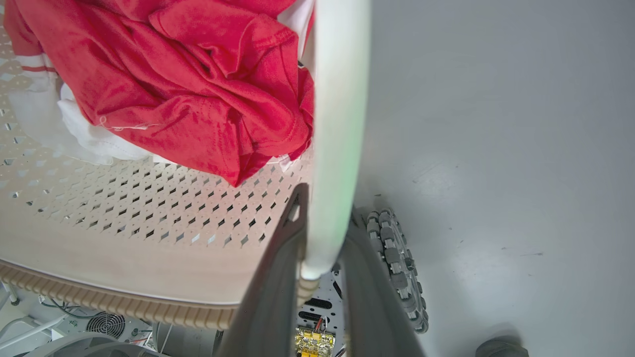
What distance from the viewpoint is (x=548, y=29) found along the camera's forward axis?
12.21 inches

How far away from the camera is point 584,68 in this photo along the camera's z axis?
12.76 inches
